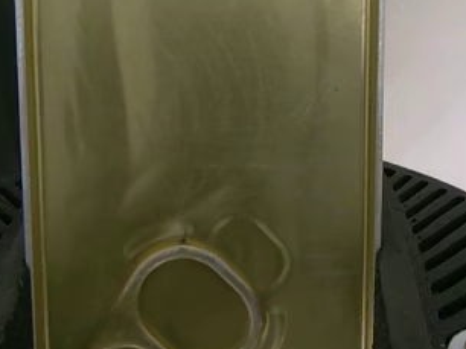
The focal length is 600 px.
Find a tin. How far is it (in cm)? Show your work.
Location: (204, 48)
Edge pixels: (25, 156), (380, 152)
Apparent size = √((380 - 25)² + (156 - 152)²) = 355 px
Physical size ≈ 5.3 cm
Distance from the camera = focal length · physical size / apparent size = 600 · 5.3 / 355 = 9.0 cm
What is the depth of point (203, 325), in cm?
9.0
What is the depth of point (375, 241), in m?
0.091
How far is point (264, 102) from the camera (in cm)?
8.9
